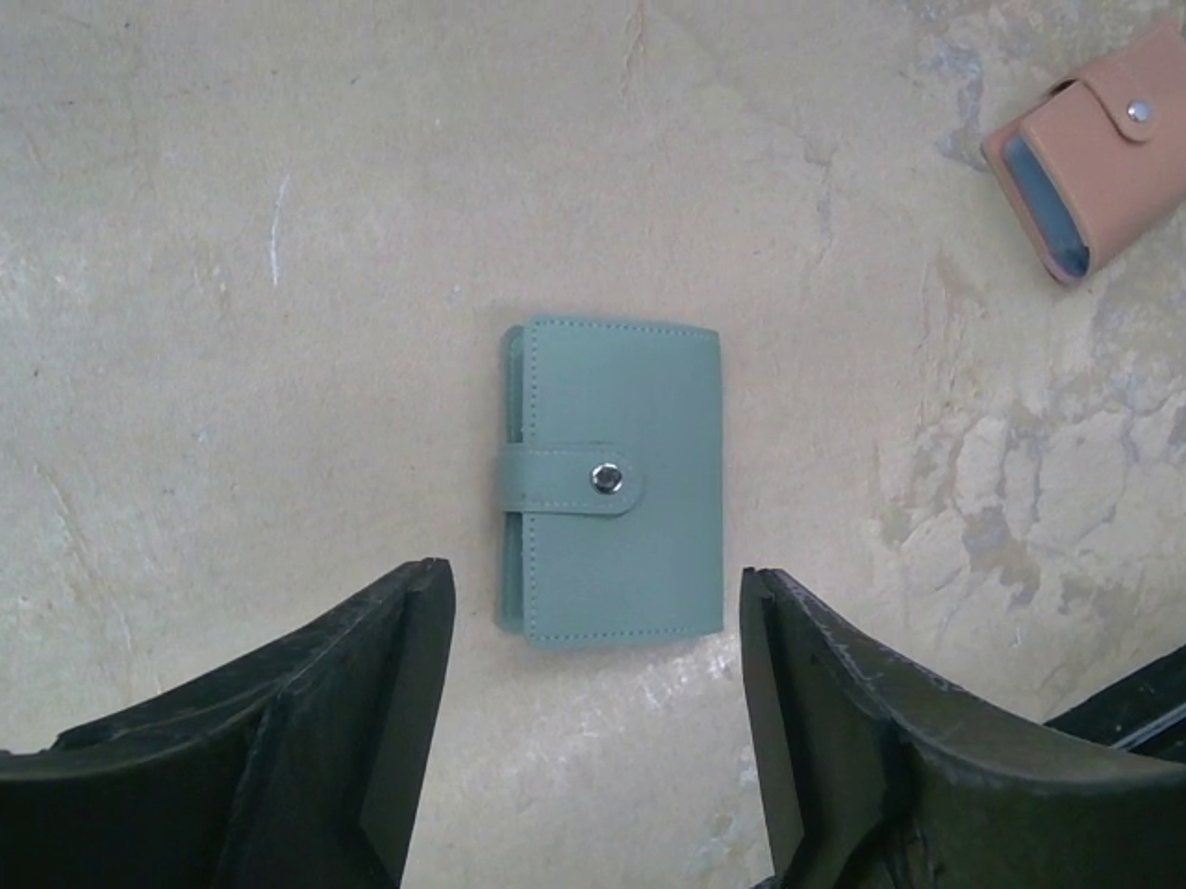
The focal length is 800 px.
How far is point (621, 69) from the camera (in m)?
0.296
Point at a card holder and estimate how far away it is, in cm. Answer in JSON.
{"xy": [610, 454], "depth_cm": 25.3}
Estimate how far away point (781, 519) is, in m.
0.307
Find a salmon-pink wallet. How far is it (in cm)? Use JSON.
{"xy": [1107, 156], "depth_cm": 33.1}
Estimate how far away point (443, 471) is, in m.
0.268
